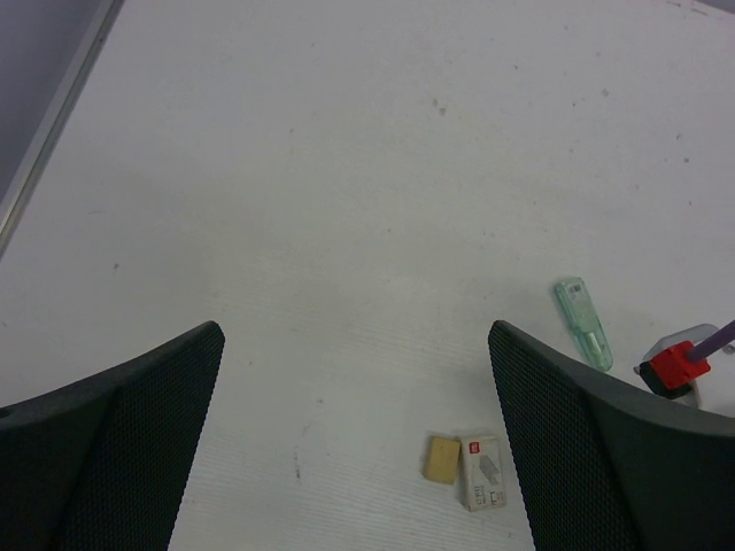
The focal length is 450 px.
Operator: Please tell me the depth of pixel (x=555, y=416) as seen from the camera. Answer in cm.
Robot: 10.1
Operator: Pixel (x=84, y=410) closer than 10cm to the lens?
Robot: Yes.
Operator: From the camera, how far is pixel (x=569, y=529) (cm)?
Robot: 9.4
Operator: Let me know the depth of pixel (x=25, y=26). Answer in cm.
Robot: 36.7
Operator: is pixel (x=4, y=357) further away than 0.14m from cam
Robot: Yes.
